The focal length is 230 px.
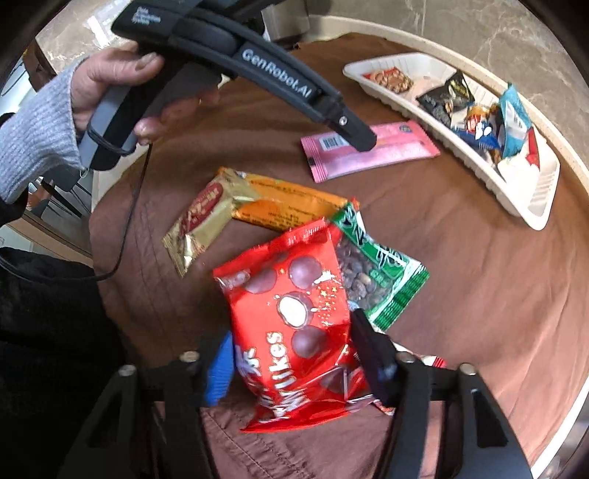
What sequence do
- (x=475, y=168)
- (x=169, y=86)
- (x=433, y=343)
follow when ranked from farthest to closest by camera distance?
(x=475, y=168) → (x=433, y=343) → (x=169, y=86)

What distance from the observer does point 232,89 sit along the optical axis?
11.53 inches

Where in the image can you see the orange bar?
[291,206]

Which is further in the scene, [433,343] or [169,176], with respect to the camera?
[169,176]

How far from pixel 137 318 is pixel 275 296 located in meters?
0.20

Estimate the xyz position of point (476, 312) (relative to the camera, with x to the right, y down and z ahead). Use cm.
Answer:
(16.7, 5.4, 15.0)

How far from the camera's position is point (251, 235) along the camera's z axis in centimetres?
20.4

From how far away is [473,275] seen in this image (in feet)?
0.53

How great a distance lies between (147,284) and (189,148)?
182 millimetres

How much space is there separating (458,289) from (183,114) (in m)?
0.24

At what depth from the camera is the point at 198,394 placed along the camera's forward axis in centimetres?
6.0

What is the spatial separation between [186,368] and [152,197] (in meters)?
0.25

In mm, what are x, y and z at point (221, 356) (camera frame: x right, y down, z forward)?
(-31, 44, 85)

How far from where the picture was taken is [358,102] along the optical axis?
9.33 inches

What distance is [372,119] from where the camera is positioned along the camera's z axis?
0.22 meters

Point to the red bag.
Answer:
[295, 324]

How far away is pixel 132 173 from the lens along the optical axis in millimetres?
268

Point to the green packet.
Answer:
(379, 273)

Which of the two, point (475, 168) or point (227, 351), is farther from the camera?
point (475, 168)

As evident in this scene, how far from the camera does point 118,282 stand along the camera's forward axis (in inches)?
8.52
